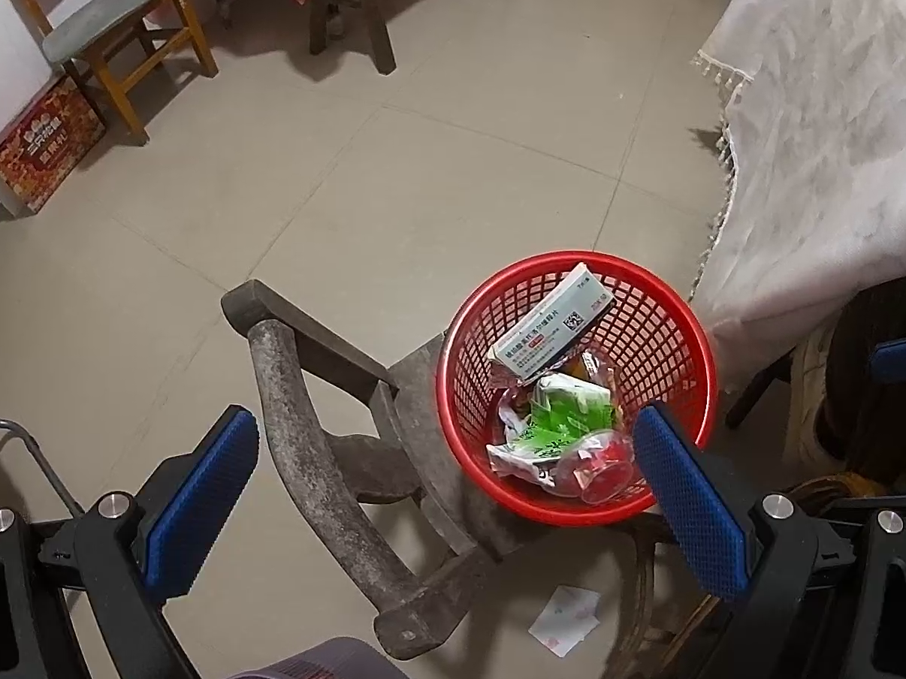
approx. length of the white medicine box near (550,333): 104 millimetres
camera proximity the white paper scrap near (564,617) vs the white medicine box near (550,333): The white medicine box
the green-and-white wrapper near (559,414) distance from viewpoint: 365 millimetres
